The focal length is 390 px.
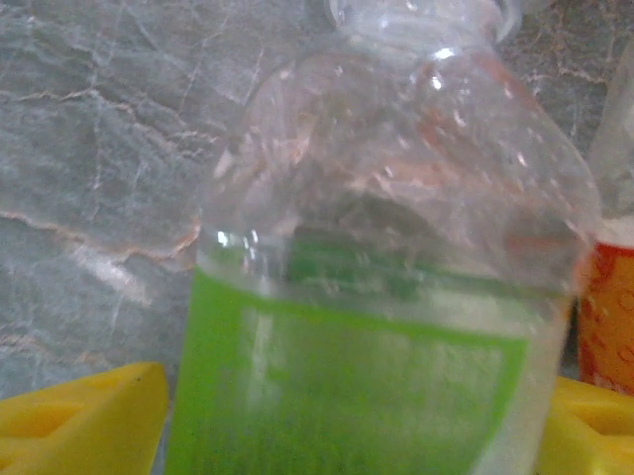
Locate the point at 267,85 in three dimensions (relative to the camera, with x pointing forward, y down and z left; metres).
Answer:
(0.098, -0.038, 0.013)

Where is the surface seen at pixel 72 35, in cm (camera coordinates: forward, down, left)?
(9.7, -5.1, 6.3)

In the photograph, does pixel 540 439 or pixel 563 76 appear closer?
pixel 540 439

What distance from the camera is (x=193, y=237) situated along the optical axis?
101 mm

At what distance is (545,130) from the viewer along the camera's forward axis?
0.096m

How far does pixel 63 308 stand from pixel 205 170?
0.054 metres

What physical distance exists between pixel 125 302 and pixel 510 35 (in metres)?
0.121

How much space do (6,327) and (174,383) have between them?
4.8cm

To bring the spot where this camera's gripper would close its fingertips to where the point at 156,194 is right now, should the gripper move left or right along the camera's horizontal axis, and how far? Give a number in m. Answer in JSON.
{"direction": "left", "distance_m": 0.043}

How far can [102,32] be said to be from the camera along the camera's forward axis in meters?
0.097

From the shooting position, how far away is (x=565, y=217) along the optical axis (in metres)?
0.095

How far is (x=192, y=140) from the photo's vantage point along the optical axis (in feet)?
0.326

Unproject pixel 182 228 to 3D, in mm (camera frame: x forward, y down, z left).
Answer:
(101, -2, 36)

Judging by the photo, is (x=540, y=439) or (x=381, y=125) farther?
(x=381, y=125)

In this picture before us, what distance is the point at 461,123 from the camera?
9.1cm

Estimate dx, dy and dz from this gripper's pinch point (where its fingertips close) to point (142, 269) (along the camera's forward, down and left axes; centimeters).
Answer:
(0.9, -2.6, 4.8)

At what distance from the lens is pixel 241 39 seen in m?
0.097

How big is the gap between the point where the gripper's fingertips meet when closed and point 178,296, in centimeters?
4.4

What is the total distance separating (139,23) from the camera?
9.7 cm

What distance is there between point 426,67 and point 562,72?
3.6 cm

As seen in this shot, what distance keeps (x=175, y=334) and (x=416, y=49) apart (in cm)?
9.6

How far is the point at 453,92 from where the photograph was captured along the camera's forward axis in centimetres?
9.1
